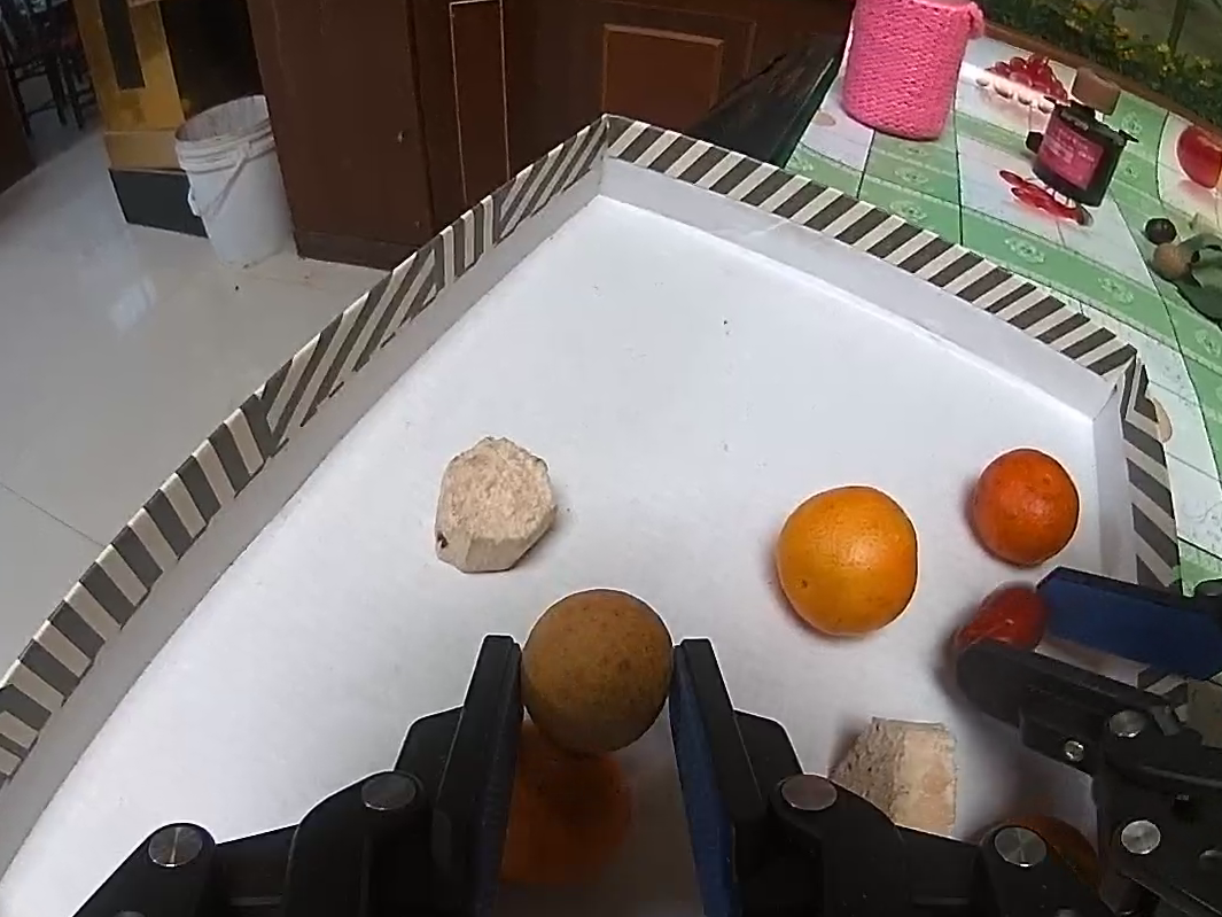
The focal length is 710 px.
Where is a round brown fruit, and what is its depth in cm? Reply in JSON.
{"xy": [598, 653], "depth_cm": 10.8}
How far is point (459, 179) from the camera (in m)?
1.377
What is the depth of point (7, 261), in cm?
171.2
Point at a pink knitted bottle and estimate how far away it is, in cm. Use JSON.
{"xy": [917, 15], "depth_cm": 32.5}
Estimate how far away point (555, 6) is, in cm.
111.2
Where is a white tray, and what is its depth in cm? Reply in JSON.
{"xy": [706, 357], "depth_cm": 21.7}
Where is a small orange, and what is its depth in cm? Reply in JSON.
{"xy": [846, 554], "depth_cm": 14.3}
